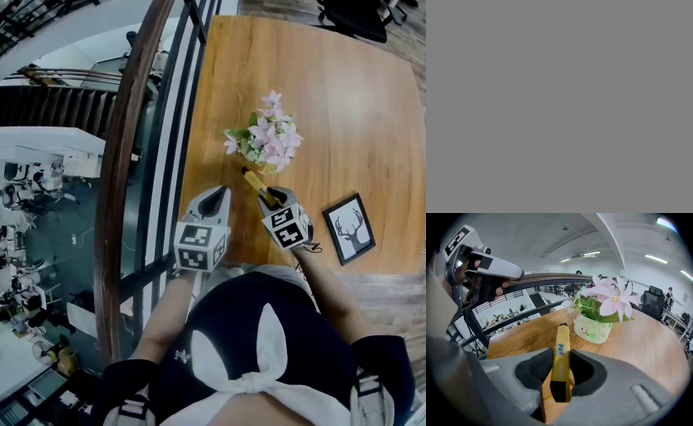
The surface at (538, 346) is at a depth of 185 mm.
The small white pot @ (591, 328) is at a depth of 169 mm.
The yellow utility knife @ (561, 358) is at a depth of 100 mm.
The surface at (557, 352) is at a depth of 108 mm.
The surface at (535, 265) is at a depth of 4373 mm.
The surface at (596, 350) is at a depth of 171 mm.
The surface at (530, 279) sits 307 mm from the camera.
